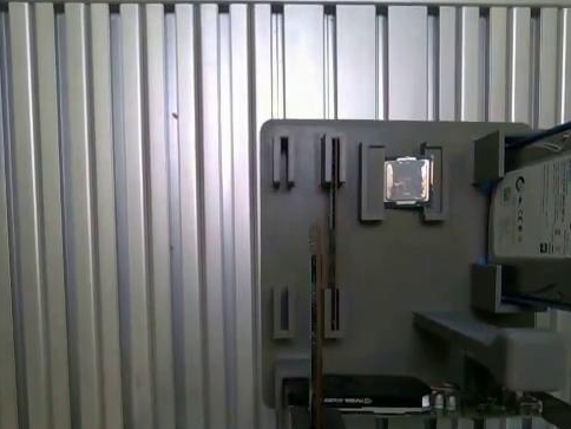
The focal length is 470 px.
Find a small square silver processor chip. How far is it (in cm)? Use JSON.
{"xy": [406, 173], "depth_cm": 33.7}
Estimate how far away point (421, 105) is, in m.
0.350
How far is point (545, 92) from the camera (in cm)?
35.3
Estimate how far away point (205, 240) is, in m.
0.349
